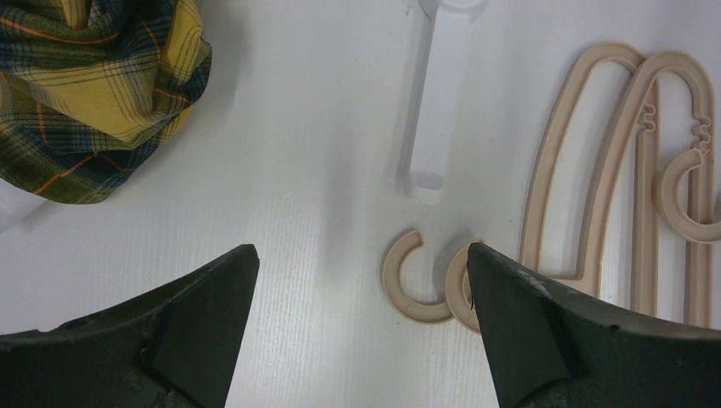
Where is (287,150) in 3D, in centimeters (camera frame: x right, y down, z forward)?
(-6.6, -4.5, 30.8)

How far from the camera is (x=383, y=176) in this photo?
309 mm

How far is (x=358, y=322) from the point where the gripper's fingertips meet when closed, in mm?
171

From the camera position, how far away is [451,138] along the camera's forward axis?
0.31 m

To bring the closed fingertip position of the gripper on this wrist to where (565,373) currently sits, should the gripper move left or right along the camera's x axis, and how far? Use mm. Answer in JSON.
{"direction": "right", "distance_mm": 45}

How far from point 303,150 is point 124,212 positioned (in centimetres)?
15.5

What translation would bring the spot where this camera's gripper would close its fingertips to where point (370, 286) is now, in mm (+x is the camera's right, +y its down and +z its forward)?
(5, 48, 154)

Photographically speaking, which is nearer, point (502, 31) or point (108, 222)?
point (108, 222)

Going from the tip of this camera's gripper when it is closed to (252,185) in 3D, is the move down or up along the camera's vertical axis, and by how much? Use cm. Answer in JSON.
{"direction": "up", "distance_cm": 3.5}

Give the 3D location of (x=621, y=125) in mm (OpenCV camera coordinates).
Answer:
(220, -69, 314)

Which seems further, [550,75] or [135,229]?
[550,75]

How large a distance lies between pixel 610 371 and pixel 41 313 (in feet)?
1.26

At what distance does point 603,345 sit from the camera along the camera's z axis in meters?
0.07

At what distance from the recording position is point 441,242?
0.31 meters

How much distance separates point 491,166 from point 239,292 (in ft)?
0.81

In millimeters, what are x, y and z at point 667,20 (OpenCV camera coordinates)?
(269, -165, 326)

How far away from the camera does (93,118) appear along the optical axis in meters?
0.22

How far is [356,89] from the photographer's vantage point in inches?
12.32

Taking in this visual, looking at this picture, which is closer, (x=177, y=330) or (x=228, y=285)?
(x=177, y=330)

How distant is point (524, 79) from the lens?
12.55 inches

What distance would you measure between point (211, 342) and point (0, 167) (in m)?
0.25

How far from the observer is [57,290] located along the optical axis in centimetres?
29.4

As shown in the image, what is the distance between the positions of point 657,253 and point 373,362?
0.840 feet

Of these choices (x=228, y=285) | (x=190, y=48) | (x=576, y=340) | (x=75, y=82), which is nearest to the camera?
(x=576, y=340)

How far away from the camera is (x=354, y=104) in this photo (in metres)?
0.31

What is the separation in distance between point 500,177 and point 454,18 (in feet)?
0.45

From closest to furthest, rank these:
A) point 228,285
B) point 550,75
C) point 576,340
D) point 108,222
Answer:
point 576,340, point 228,285, point 108,222, point 550,75
